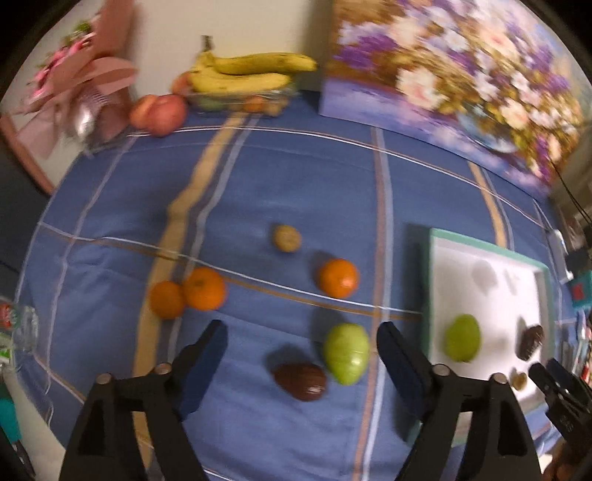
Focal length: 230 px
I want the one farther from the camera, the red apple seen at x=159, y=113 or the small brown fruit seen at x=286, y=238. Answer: The red apple
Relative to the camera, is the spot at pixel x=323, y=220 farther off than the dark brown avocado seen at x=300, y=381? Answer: Yes
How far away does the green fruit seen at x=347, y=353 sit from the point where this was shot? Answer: Around 16.3 cm
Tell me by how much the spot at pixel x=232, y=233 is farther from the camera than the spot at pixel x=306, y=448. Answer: Around 7.5 cm
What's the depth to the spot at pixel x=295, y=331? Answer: Around 19.8 cm
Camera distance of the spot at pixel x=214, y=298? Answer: Around 18.3 cm
